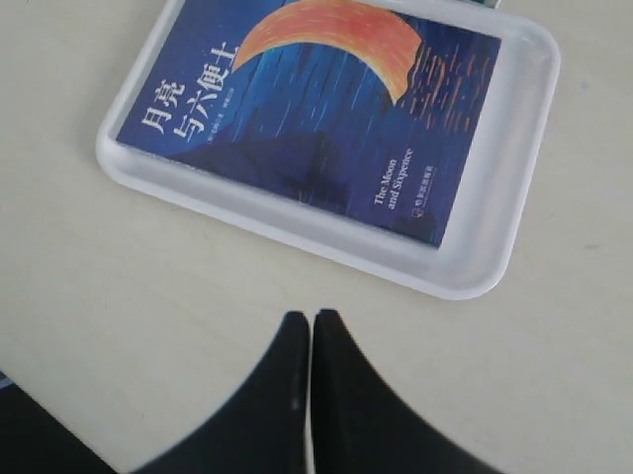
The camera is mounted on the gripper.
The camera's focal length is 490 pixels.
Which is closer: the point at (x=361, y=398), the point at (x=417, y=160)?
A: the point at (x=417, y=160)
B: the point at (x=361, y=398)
B

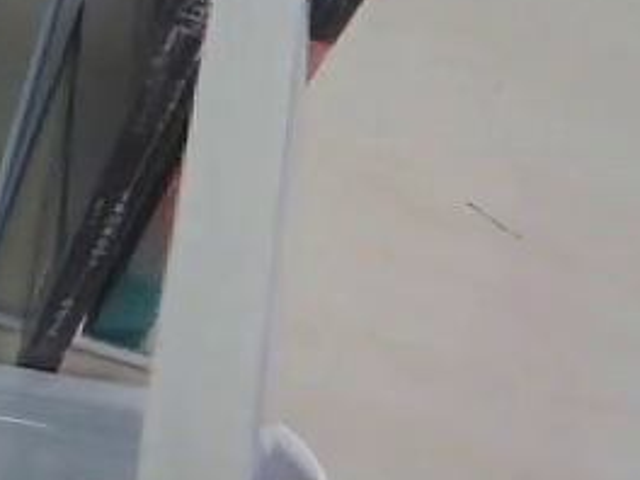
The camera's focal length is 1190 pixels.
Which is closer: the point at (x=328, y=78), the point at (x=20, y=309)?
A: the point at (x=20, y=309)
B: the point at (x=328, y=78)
A

